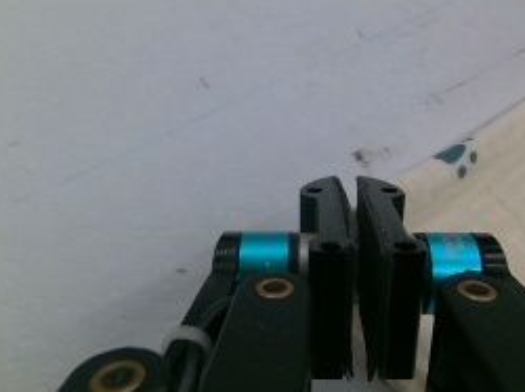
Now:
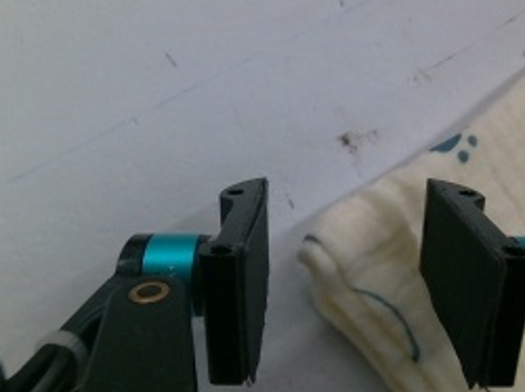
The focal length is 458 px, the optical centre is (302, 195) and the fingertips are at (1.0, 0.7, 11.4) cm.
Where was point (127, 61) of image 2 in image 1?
[166, 84]
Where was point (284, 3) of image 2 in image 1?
[308, 35]
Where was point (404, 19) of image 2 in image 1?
[419, 49]
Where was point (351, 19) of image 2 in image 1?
[369, 49]
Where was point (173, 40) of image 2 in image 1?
[207, 67]
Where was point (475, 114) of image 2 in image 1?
[483, 134]
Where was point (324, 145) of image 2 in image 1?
[339, 160]
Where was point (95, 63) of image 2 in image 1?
[138, 85]
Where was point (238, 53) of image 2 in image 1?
[264, 78]
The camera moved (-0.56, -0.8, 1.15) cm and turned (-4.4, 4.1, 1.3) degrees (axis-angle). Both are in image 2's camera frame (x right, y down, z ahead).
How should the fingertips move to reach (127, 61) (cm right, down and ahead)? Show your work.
Same point in image 1: (166, 84)
Lens distortion: small
Without the rotation = (166, 84) rotated by (4.4, -4.1, -1.3) degrees = (123, 46)
Shift in y = 46 - 61 = -15 px
Pixels from centre = 46 - 195 = -149 px
Depth = (focal length * move down - pixels from centre * move ahead) / shift = (458 * (-0.8) - (-149) * 1.15) / (-15) = (-366.4 - (-171.35)) / (-15) = -195.05 / (-15) = 13.0 cm
Right of the camera = (x - centre x) * depth / focal length = (127 - 302) * 13.0 / 458 = -5.0 cm
Down from the camera = (y - centre y) * depth / focal length = (61 - 195) * 13.0 / 458 = -3.8 cm
Offset = (right, down, depth) - fingertips = (-5.0, -3.8, 13.0) - (1.0, 0.7, 11.4) = (-6.0, -4.5, 1.6) cm
Between the fingers? no
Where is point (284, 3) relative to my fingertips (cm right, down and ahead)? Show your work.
Same point in image 1: (308, 35)
Lens distortion: small, but the shift is too small to rely on once the turn is undone
Depth by eye: about 15.6 cm
Right of the camera = (x - centre x) * depth / focal length = (284 - 302) * 15.6 / 458 = -0.6 cm
Down from the camera = (y - centre y) * depth / focal length = (3 - 195) * 15.6 / 458 = -6.5 cm
Offset = (right, down, depth) - fingertips = (-0.6, -6.5, 15.6) - (1.0, 0.7, 11.4) = (-1.6, -7.2, 4.2) cm
Between the fingers? no
